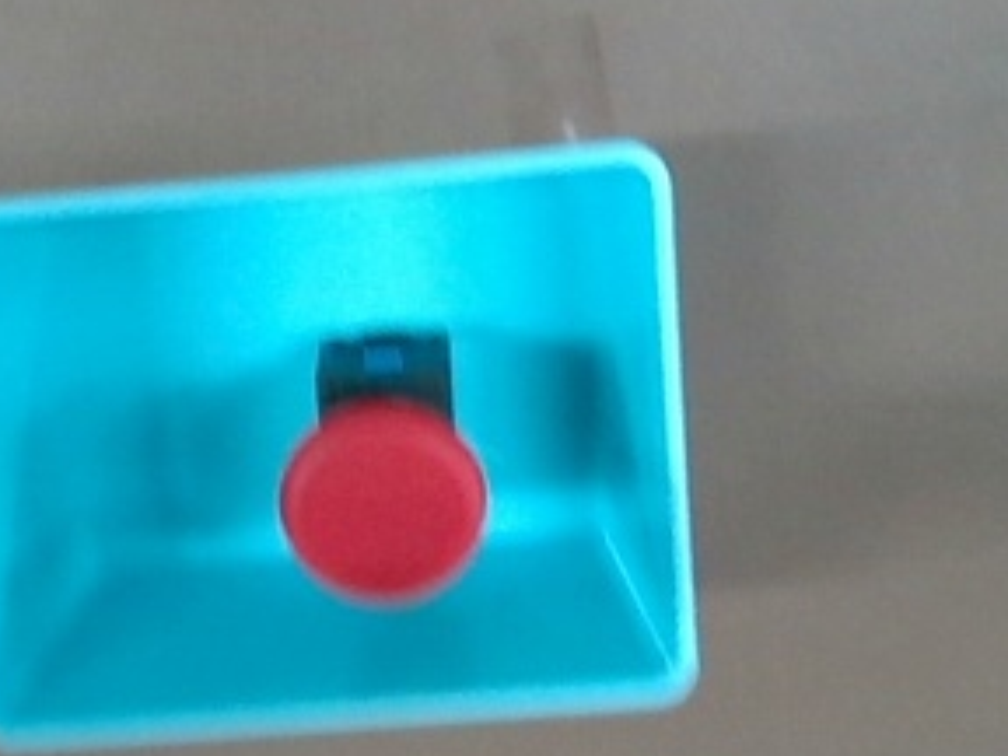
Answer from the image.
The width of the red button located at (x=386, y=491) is 0.039 metres.
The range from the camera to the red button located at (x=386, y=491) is 0.261 metres.
